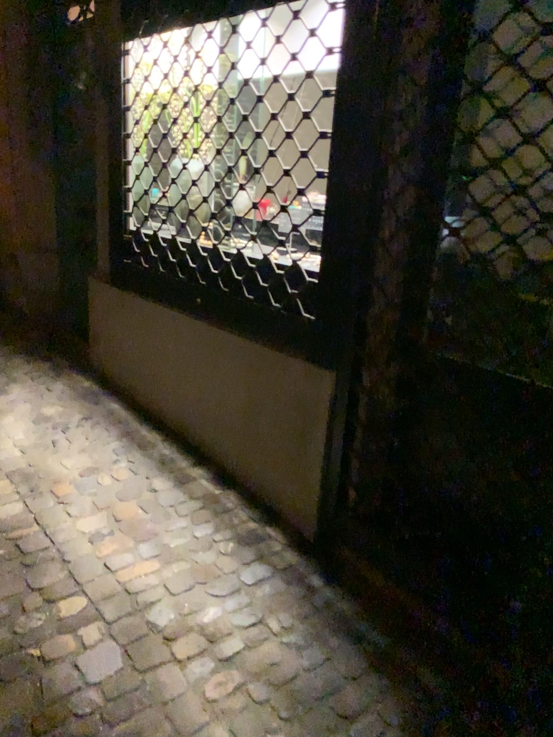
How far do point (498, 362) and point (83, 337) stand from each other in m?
2.92

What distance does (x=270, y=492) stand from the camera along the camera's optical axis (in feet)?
7.79

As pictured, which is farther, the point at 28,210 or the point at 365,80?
the point at 28,210

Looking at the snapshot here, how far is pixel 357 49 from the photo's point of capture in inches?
69.1

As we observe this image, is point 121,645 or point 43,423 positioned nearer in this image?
point 121,645

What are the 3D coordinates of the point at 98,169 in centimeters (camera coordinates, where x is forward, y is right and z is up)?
(322, -94, 101)

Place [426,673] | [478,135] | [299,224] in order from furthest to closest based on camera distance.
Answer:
1. [299,224]
2. [426,673]
3. [478,135]

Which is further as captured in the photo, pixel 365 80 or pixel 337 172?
pixel 337 172

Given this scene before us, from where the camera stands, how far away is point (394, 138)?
182 cm

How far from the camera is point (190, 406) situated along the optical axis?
2766 millimetres

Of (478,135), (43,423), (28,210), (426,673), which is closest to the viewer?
(478,135)

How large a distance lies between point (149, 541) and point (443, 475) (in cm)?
103

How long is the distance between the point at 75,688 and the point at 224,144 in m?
1.89

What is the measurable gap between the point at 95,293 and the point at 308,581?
213 centimetres

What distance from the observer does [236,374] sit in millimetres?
2467

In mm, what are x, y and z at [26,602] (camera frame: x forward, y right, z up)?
(1798, -739, -715)

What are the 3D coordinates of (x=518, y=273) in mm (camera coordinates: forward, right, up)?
(1503, 602, 215)

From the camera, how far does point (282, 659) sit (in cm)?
169

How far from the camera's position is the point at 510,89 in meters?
1.48

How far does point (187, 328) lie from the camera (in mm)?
2723

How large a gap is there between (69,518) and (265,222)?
1.30m

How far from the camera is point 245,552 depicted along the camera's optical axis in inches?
83.0

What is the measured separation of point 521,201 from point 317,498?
3.99ft
